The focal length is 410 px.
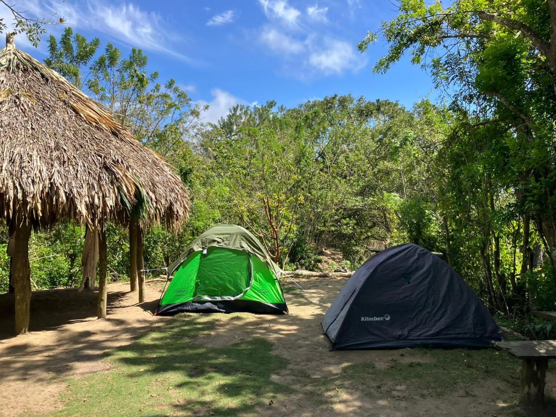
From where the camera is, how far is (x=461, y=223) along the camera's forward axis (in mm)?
7148

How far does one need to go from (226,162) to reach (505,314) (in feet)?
29.6

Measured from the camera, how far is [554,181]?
4949 millimetres

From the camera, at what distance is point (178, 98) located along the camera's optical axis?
17922mm

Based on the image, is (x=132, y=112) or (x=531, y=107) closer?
(x=531, y=107)

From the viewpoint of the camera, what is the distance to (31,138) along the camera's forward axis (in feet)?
20.0

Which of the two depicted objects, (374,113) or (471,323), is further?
(374,113)

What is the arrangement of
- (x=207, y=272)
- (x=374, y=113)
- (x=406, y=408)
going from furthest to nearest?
(x=374, y=113)
(x=207, y=272)
(x=406, y=408)

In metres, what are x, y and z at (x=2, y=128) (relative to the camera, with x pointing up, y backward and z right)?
(1.17, -5.99, -4.01)

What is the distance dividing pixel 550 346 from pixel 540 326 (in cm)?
164

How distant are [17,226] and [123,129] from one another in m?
2.89

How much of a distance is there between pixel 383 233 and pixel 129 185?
12.2 metres

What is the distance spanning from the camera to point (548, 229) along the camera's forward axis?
5414 millimetres

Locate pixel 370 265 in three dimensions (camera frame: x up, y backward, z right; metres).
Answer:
(-0.83, -6.05, 1.37)

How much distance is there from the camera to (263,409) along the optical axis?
386cm

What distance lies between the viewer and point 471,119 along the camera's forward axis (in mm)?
6836

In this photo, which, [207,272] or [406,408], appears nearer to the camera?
[406,408]

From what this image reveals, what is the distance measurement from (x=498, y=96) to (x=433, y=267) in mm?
2529

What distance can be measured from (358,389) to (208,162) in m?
14.1

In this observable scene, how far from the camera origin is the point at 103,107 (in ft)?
27.3

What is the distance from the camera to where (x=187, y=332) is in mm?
6484

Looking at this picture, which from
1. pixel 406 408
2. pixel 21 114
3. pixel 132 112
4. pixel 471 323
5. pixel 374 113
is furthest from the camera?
pixel 374 113

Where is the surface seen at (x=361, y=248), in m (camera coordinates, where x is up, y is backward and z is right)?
(-1.62, -16.61, 3.37)
